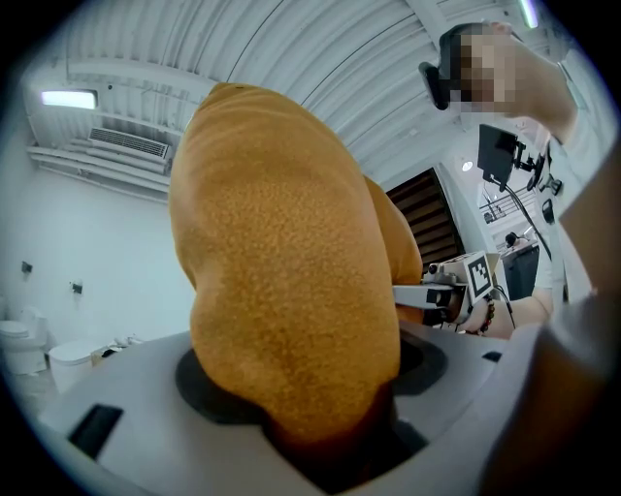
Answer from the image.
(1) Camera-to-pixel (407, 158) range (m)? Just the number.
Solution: 1.39
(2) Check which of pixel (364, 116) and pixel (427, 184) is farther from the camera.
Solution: pixel (427, 184)
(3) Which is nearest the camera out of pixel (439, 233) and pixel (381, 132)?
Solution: pixel (381, 132)
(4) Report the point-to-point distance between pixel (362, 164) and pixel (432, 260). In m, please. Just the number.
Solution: 2.13
